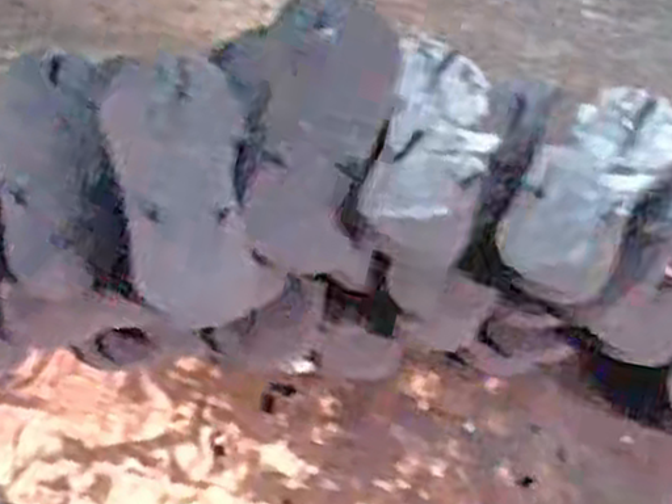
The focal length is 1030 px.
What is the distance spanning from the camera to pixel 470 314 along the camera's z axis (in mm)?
683

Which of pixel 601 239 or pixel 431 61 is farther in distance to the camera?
pixel 431 61

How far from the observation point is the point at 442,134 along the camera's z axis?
2.197ft

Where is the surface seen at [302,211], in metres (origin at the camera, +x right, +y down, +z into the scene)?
(-0.021, -0.025, 0.639)

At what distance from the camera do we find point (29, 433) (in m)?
0.741

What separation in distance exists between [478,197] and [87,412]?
329 mm

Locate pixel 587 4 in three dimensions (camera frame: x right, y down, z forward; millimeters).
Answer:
(271, -267, 1107)

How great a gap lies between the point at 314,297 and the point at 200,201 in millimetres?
143

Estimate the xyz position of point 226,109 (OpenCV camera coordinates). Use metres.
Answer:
(-0.070, -0.091, 0.656)

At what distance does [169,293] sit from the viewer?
1.964 feet

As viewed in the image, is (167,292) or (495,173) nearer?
(167,292)

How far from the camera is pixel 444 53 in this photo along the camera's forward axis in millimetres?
744

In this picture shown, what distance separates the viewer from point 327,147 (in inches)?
25.99

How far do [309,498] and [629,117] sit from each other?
0.348 meters

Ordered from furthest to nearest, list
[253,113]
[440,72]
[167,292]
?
[440,72]
[253,113]
[167,292]

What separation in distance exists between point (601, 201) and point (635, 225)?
32 millimetres

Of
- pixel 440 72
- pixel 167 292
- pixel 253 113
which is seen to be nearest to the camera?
pixel 167 292

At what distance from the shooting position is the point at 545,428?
704 mm

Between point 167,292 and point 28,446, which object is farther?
point 28,446

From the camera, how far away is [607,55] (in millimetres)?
1011

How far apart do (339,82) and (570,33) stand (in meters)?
0.455

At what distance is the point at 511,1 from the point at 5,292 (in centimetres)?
66.5

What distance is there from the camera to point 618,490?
0.663m
